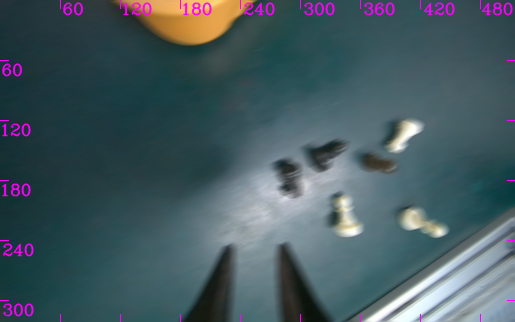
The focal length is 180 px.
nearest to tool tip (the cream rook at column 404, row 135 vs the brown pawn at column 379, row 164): The brown pawn.
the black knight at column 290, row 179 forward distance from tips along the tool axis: 6.7cm.
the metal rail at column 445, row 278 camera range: 21.0cm.
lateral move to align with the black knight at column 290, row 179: Right 3.1cm.
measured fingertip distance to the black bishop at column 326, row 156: 9.8cm.
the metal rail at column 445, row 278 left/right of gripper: Right.
